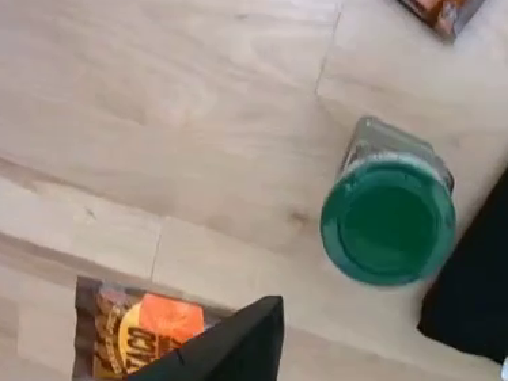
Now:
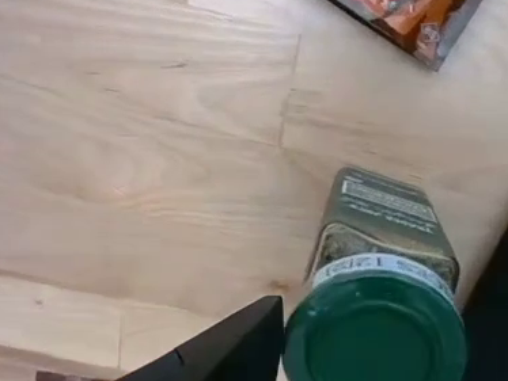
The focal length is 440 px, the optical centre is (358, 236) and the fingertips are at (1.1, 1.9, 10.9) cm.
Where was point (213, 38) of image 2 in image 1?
out of view
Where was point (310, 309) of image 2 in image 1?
[346, 186]
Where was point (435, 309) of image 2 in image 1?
[436, 196]
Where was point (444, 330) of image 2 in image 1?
[442, 210]
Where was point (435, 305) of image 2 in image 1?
[436, 193]
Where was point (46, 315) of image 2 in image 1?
[96, 224]
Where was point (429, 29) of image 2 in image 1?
[449, 7]
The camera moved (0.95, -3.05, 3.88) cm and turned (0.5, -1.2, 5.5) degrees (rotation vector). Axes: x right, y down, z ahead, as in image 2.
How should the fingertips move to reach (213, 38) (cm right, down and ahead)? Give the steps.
Same point in image 1: out of view, so can't triangulate
Estimated depth ≈ 17.8 cm
Right of the camera = (x - centre x) × depth / focal length = (213 - 358) × 17.8 / 440 = -5.9 cm
Down from the camera = (y - centre y) × depth / focal length = (38 - 236) × 17.8 / 440 = -8.0 cm
From the fingertips = (right, down, depth) - fingertips = (-5.9, -8.0, 17.8) - (1.1, 1.9, 10.9) = (-7.0, -9.9, 6.9) cm
Between the fingers? no
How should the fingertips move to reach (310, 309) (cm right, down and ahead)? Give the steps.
Same point in image 1: (346, 186)
Lens distortion: small
Corrected for the turn = (346, 186) rotated by (-0.5, 1.2, -5.5) degrees = (351, 191)
Shift in y = 191 - 309 = -118 px
Pixels from centre = 191 - 236 = -45 px
Depth = (focal length × move down - pixels from centre × move ahead) / shift = (440 × (-3.05) - (-45) × 3.88) / (-118) = (-1342 - (-174.6)) / (-118) = -1167.4 / (-118) = 9.9 cm
Right of the camera = (x - centre x) × depth / focal length = (310 - 358) × 9.9 / 440 = -1.1 cm
Down from the camera = (y - centre y) × depth / focal length = (309 - 236) × 9.9 / 440 = 1.6 cm
From the fingertips = (right, down, depth) - fingertips = (-1.1, 1.6, 9.9) - (1.1, 1.9, 10.9) = (-2.2, -0.3, -1.0) cm
Between the fingers? maybe
